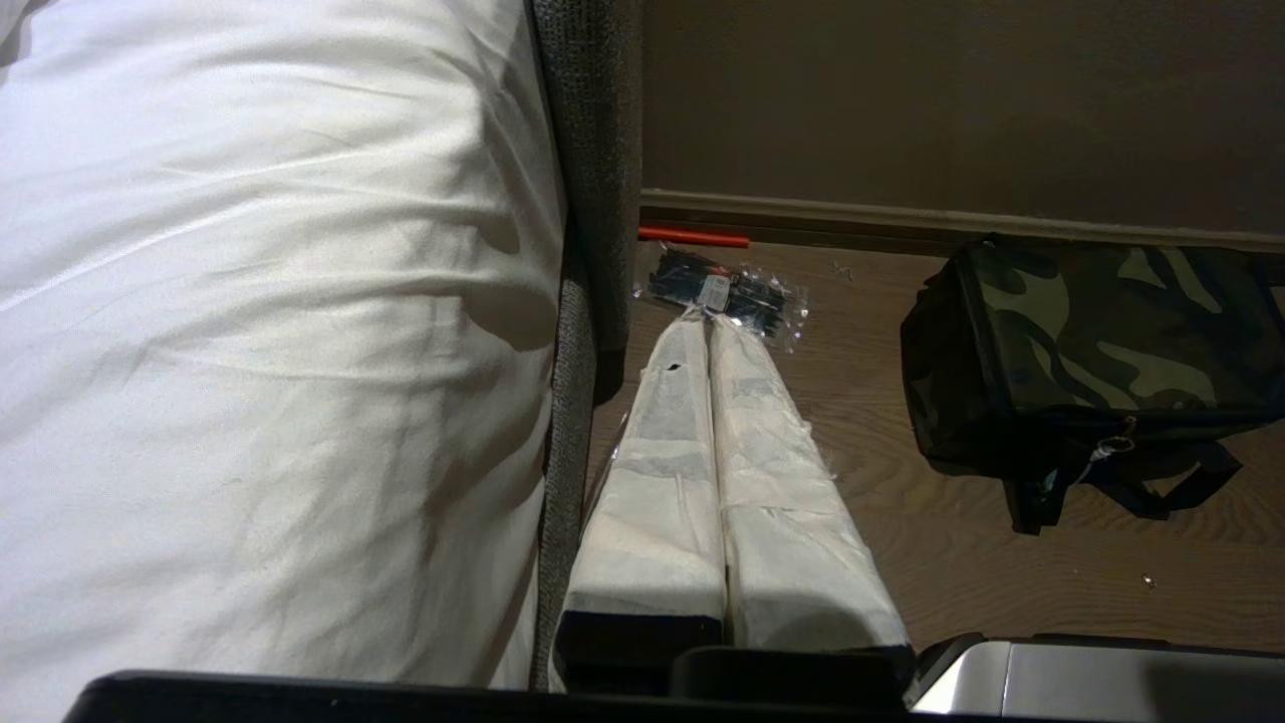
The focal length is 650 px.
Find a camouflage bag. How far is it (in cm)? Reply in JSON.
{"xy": [1095, 349], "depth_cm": 64.7}
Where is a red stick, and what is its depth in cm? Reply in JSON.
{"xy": [667, 234], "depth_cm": 90.8}
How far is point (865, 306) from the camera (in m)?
0.877
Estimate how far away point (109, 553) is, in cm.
16.4
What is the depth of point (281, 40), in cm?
24.4
